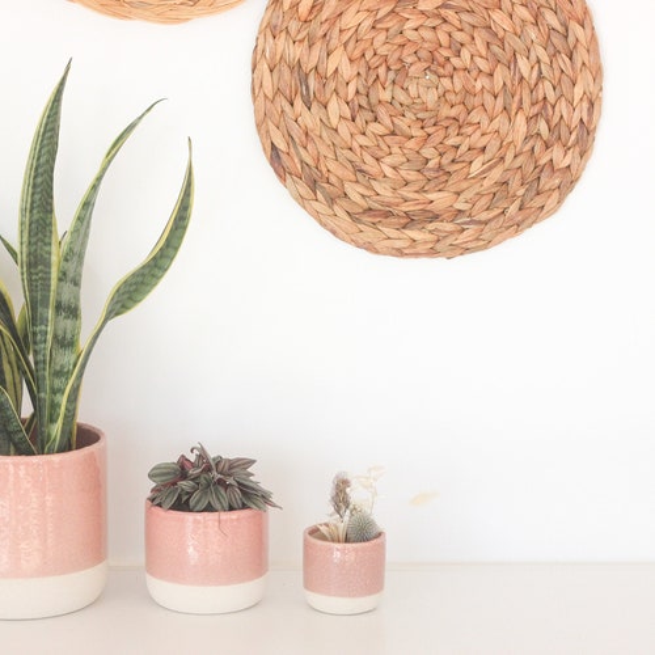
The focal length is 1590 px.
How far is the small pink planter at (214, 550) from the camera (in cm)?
160.6
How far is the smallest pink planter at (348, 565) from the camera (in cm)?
161.8
